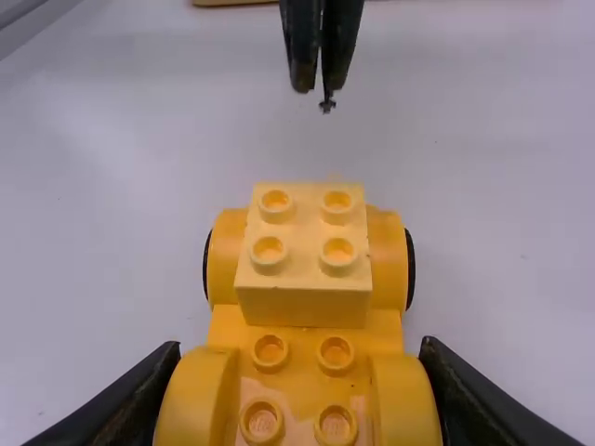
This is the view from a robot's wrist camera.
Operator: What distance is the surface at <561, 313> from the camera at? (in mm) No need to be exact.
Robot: 116 mm.
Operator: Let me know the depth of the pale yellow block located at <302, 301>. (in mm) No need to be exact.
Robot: 87 mm.
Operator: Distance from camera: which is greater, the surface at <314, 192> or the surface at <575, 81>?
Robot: The surface at <575, 81>.
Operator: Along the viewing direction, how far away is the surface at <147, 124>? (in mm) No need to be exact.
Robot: 210 mm.
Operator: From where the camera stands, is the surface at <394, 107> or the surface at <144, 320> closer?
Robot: The surface at <144, 320>.
